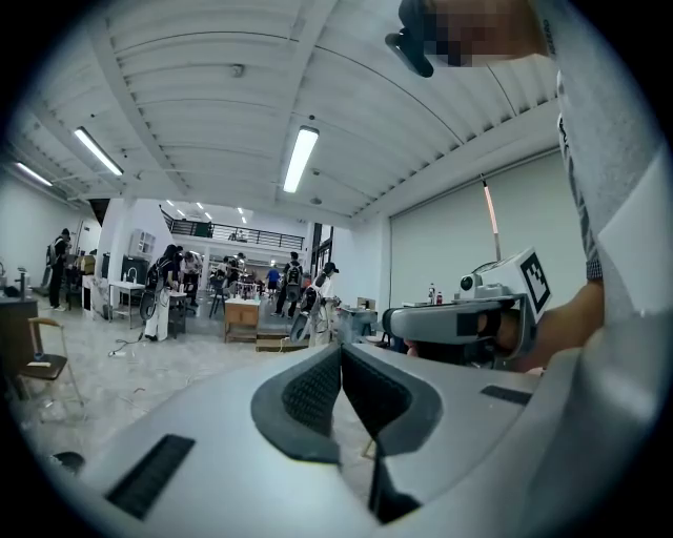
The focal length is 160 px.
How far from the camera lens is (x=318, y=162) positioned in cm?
195.1

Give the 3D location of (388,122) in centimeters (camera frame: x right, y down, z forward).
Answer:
(52.4, -147.0, 124.4)

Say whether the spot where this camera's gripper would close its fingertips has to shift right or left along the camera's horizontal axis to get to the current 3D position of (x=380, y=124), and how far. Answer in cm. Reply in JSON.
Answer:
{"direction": "right", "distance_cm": 43.6}

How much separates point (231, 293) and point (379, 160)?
334.7 cm

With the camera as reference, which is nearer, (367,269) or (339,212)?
(367,269)

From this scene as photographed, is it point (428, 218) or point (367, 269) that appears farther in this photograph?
point (367, 269)

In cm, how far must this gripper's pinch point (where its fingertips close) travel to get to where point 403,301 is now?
256.4

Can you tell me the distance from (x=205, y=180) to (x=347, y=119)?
2.633 m

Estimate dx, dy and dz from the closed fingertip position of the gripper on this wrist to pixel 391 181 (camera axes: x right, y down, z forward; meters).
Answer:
(0.841, -1.373, 2.119)

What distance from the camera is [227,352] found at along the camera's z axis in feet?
6.344

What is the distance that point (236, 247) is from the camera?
5.415 metres

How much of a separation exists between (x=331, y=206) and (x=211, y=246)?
16.894 ft

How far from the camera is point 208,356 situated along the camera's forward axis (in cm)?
166.9

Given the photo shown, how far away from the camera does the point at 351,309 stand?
8.717ft

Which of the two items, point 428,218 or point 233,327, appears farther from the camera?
point 233,327

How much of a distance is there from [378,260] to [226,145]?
290.8 centimetres

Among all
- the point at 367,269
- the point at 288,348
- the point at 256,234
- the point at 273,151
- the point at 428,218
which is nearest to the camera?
the point at 273,151

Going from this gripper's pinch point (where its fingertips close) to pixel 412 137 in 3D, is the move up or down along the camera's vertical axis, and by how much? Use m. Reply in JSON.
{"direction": "up", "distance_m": 1.487}

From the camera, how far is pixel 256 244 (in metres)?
5.217

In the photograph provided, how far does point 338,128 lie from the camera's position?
1.393 metres

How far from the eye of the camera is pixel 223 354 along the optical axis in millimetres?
1849

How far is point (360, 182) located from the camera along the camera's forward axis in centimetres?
235.8

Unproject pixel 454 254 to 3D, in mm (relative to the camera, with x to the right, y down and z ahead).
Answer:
(1433, -127, 1667)

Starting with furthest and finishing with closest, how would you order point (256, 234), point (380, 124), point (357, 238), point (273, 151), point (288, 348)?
point (256, 234) → point (357, 238) → point (288, 348) → point (273, 151) → point (380, 124)

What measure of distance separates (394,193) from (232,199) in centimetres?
304.1

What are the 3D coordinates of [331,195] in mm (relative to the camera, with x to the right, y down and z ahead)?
(-108, -1313, 2836)

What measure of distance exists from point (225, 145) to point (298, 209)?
1.868 m
